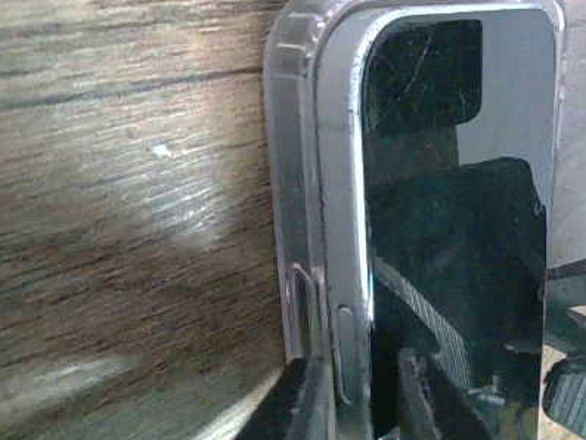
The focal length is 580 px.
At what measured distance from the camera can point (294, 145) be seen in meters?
0.085

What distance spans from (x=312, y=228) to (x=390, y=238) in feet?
0.039

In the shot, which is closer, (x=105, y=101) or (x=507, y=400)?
(x=105, y=101)

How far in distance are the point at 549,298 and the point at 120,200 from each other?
0.121 m

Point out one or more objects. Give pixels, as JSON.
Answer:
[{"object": "black glass-fronted phone", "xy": [471, 191]}, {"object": "clear plastic phone case", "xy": [301, 115]}]

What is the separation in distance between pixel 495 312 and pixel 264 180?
5.5cm

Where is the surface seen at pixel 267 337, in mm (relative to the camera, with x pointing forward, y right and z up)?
(102, -4, -20)

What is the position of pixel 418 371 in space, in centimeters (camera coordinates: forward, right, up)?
(8.3, 1.8, -2.2)

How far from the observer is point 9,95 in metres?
0.066

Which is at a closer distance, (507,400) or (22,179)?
(22,179)

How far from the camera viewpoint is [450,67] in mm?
88

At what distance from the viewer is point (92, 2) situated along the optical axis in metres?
0.069

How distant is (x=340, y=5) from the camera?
0.264ft

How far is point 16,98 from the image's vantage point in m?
0.067

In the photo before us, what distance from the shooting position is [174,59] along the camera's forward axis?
0.077 metres

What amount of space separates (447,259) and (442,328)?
13 mm

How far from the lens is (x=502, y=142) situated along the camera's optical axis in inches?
4.01
